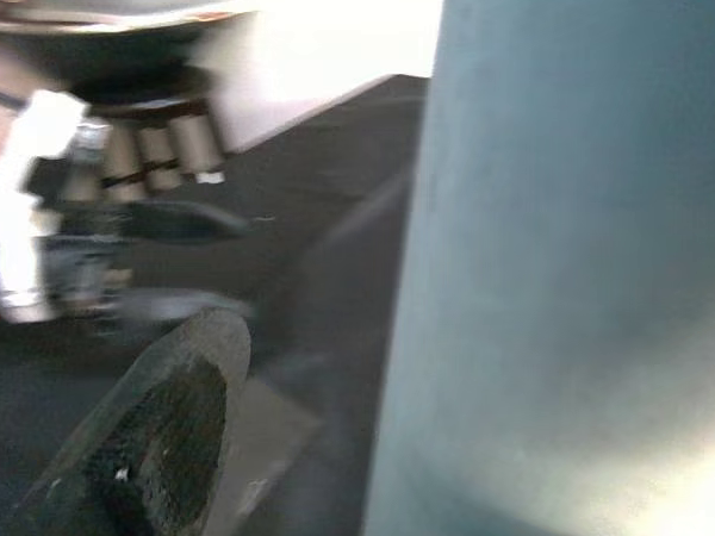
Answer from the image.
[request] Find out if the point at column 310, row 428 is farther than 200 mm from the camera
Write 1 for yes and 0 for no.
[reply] 1
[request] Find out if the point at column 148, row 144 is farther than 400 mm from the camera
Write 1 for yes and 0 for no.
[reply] 1
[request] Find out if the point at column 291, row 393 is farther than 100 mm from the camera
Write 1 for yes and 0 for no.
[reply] 1
